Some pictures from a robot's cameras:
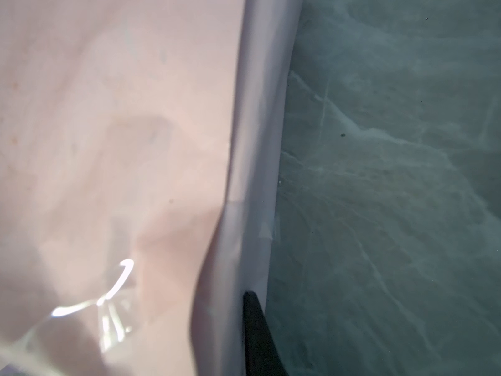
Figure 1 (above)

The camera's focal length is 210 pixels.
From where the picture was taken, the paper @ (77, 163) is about 6.7 cm away.
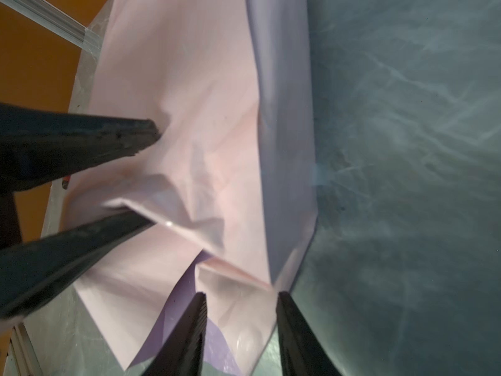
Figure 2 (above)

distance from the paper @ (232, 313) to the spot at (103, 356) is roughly 20.6 cm
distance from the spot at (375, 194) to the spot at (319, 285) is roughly 5.3 cm
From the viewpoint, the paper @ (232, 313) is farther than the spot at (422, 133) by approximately 4.0 cm.
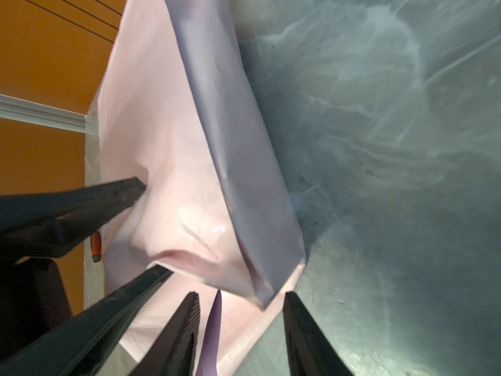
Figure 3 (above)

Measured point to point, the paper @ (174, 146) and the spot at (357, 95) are 10.3 cm apart.
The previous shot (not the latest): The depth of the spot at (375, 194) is 10.8 cm.
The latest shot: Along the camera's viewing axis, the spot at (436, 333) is 9.7 cm out.
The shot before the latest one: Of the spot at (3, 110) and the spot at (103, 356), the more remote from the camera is the spot at (103, 356).
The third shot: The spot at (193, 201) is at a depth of 8.8 cm.
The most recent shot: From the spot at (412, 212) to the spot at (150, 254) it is 12.9 cm.
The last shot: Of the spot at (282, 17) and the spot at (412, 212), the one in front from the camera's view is the spot at (412, 212).
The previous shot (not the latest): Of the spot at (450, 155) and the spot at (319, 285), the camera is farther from the spot at (319, 285).
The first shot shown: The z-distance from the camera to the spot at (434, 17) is 11.1 cm.
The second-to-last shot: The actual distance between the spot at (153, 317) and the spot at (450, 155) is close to 17.8 cm.
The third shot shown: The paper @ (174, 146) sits 9.5 cm from the camera.
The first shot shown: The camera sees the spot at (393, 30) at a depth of 11.5 cm.
